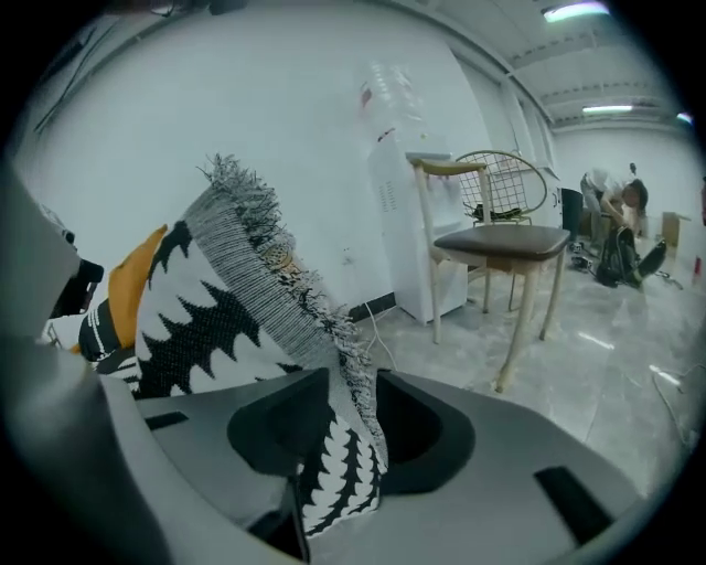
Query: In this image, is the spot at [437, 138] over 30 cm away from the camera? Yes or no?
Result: Yes.
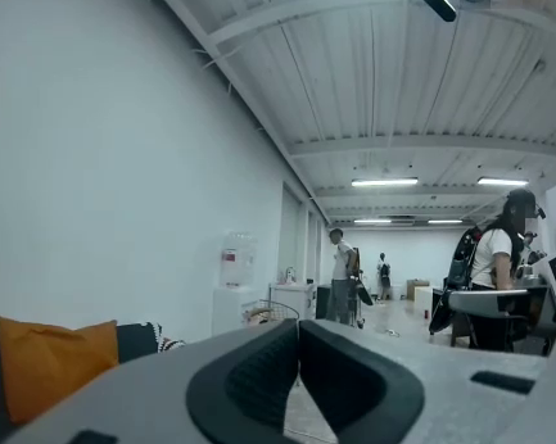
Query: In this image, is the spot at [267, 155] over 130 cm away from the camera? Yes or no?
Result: Yes.
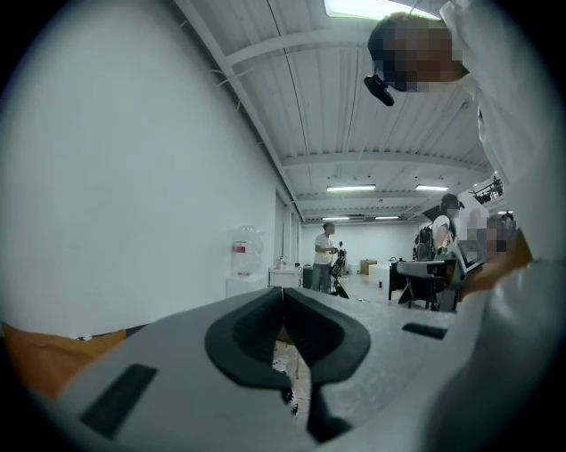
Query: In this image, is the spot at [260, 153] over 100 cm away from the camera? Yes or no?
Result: Yes.
